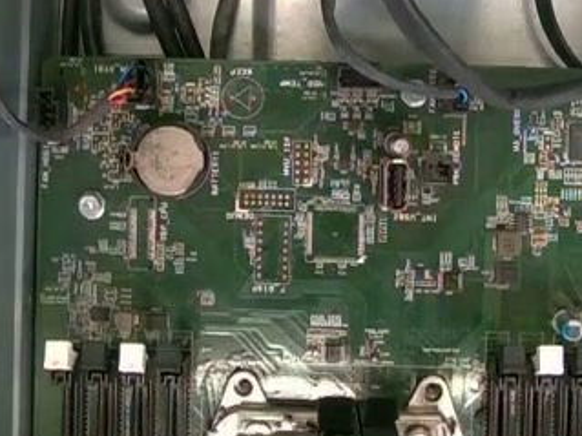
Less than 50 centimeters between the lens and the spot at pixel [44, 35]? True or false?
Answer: true
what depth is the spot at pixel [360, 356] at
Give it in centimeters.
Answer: 21.8
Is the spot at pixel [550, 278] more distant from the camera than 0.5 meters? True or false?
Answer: false
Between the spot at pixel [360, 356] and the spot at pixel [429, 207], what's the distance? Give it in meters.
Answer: 0.049
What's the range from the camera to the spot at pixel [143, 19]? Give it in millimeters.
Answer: 226
